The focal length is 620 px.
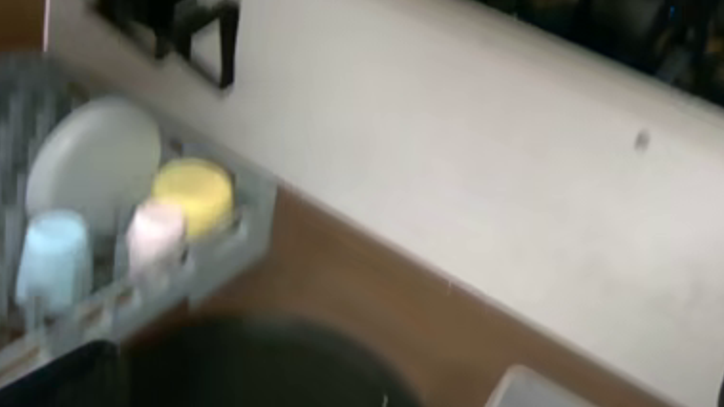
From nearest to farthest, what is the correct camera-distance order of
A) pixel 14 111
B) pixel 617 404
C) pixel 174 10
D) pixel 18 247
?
pixel 174 10 → pixel 18 247 → pixel 617 404 → pixel 14 111

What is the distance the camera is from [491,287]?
37.21 inches

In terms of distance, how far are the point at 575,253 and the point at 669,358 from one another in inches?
7.66

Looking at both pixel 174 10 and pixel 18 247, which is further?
pixel 18 247

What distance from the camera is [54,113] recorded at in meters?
0.968

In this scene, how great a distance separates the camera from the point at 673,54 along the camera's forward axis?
27.84 inches

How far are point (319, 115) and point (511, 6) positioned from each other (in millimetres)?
348

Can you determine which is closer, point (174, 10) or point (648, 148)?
point (174, 10)

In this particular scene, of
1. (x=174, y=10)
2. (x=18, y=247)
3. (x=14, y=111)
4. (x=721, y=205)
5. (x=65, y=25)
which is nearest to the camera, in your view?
(x=174, y=10)

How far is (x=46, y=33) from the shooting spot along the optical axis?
1183 mm

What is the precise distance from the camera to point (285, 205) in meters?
1.020

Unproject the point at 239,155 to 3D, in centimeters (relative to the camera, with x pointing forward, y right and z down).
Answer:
(110.1, -20.9, -8.5)

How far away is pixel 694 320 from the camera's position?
31.62 inches

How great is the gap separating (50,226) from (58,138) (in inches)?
3.70

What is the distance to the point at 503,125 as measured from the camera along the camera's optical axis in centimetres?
83.3

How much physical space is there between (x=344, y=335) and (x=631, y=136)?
0.447 m

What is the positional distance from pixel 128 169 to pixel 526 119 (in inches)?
20.13

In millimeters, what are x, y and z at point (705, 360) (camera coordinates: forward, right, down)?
(817, 467, 213)

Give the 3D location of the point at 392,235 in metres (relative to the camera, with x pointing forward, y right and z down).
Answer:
(1.002, 0.052, 0.050)

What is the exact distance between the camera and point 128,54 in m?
1.139

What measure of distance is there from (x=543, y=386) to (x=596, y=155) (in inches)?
11.85

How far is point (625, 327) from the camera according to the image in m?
0.859

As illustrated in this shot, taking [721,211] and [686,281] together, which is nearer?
[721,211]
